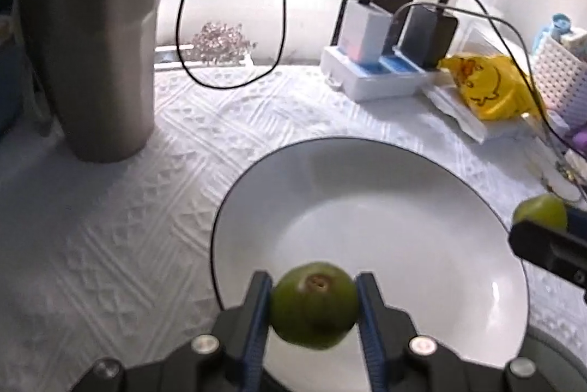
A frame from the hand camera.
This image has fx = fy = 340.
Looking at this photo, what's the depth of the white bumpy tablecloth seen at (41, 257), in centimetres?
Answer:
The camera is 14.3 centimetres from the white bumpy tablecloth seen at (41, 257).
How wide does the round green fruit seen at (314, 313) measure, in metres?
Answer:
It measures about 0.028 metres.
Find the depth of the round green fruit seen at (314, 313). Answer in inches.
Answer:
Estimated at 3.7 inches.
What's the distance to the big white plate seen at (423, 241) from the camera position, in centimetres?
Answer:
Depth: 20.2 centimetres.
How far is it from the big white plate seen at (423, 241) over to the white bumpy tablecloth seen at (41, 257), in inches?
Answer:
approx 9.2 inches
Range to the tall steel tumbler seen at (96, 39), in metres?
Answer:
That's 0.136 metres.
